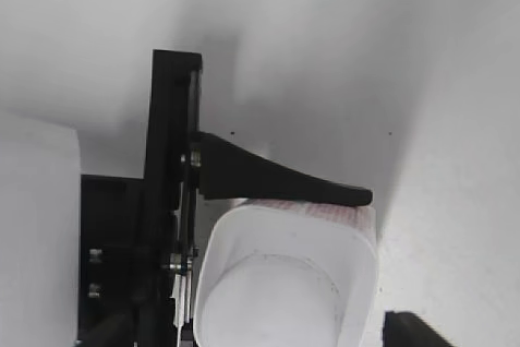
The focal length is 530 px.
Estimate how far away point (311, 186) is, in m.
0.206
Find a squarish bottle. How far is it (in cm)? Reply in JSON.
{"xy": [343, 246], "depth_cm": 16.7}
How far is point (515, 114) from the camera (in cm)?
24.0
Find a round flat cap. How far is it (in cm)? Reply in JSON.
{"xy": [273, 311], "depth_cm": 14.6}
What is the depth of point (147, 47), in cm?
26.9
